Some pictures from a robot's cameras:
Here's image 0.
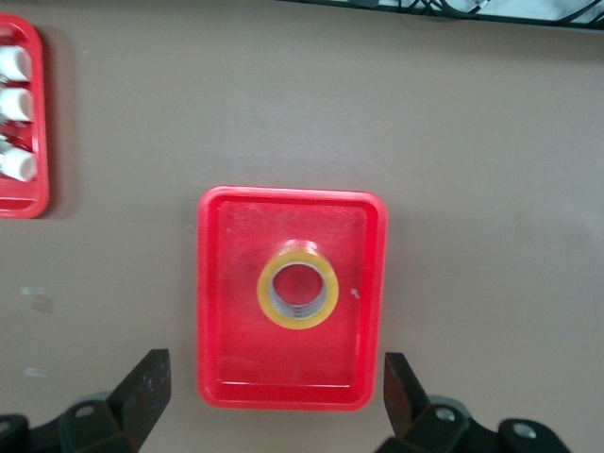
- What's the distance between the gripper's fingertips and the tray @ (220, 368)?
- 449 mm
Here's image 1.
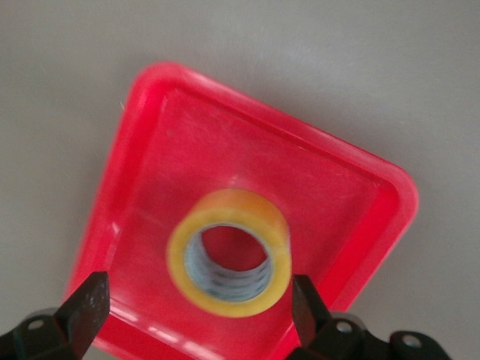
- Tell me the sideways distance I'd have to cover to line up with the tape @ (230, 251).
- 19 mm to the right
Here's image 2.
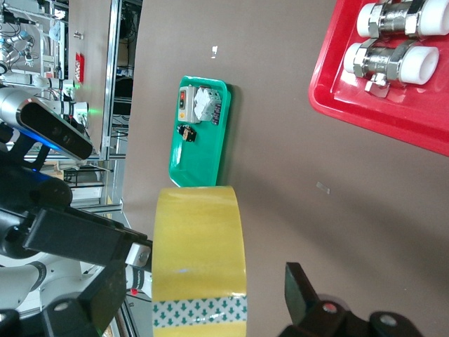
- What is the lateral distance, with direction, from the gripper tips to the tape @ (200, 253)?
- 4 mm to the left
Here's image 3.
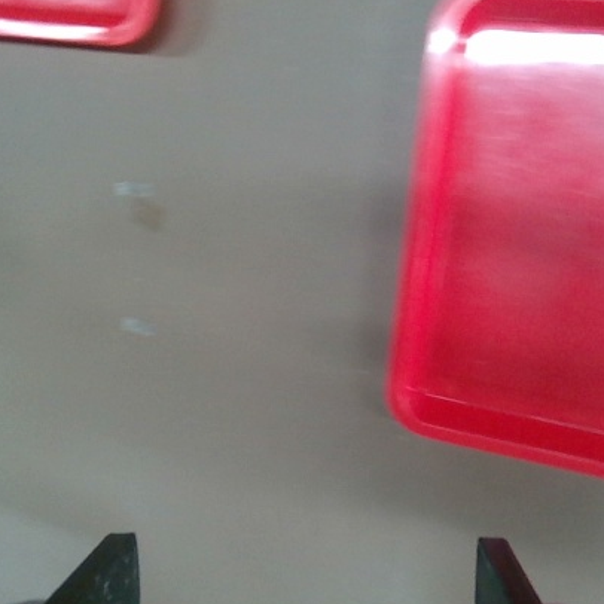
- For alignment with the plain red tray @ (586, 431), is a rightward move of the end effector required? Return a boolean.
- True
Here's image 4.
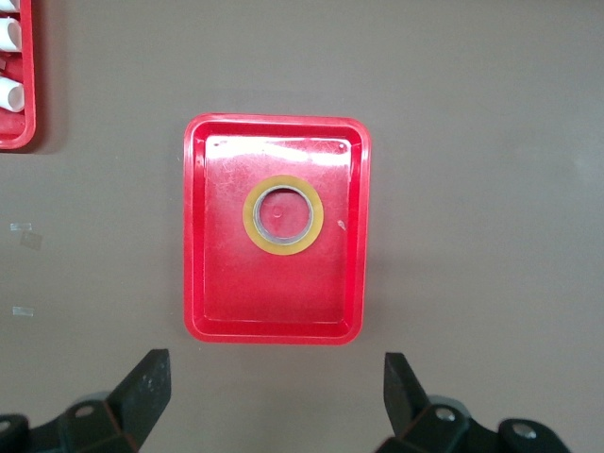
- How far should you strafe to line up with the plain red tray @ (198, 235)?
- 142 mm to the left
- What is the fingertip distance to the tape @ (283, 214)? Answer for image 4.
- 398 mm
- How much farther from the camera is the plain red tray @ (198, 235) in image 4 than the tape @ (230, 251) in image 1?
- 207 mm
